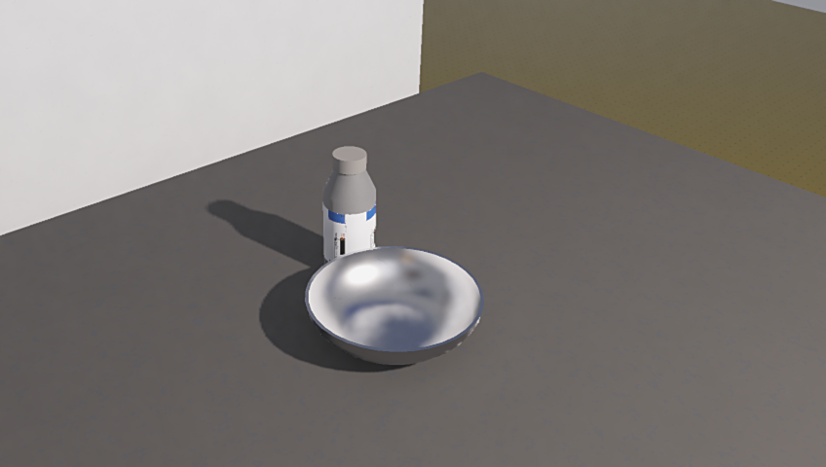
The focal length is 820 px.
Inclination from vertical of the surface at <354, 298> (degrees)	59
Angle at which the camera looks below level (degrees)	31
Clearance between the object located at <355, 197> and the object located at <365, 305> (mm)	9
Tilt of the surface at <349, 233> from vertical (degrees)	0
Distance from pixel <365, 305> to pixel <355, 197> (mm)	97
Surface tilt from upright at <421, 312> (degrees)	89
